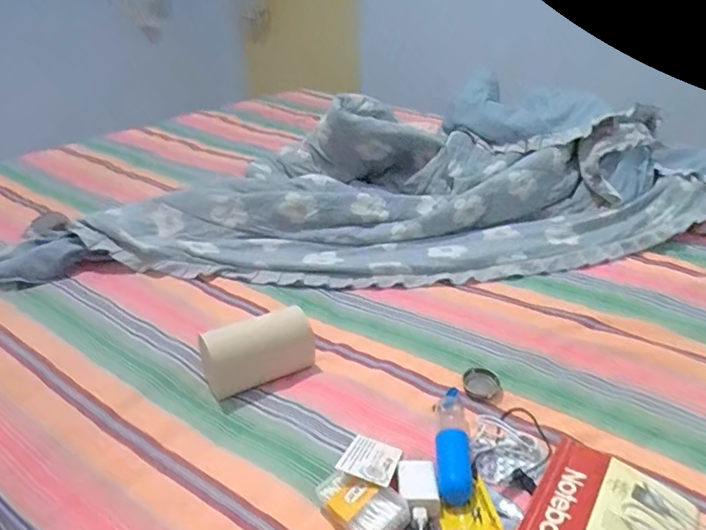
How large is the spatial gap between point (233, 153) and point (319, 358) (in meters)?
1.003

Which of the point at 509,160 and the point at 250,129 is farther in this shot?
the point at 250,129

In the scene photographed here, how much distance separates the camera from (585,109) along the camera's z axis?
1.046 meters

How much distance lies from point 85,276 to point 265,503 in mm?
526

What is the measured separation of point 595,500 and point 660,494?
0.068 m

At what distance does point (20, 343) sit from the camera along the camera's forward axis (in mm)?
739

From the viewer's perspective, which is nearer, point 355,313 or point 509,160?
point 355,313

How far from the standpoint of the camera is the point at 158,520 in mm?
488

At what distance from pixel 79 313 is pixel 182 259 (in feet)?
0.594

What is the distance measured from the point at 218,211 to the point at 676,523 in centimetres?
79.7

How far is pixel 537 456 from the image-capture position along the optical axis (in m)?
0.537

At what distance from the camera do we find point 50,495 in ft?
1.744

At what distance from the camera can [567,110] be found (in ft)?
3.409

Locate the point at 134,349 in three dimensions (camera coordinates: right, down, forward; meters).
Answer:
(-0.302, 0.117, 0.707)

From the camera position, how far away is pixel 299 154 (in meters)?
1.141

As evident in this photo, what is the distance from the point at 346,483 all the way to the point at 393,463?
2.39 inches

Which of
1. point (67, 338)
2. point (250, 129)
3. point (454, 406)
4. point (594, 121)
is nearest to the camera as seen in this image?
point (454, 406)

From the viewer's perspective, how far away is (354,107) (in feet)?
3.360

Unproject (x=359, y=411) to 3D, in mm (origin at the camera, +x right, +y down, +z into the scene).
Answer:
(8, 178, 605)

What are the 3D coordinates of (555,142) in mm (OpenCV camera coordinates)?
(422, -257, 1019)

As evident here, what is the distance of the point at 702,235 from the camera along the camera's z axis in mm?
970

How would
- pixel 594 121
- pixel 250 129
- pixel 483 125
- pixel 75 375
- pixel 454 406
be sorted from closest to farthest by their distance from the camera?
pixel 454 406, pixel 75 375, pixel 594 121, pixel 483 125, pixel 250 129

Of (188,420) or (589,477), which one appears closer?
(589,477)
